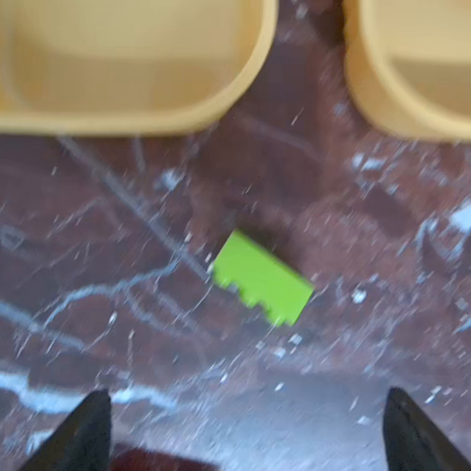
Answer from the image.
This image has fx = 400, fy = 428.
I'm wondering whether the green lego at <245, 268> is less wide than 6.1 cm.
yes

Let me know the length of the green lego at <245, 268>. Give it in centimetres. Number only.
4.8

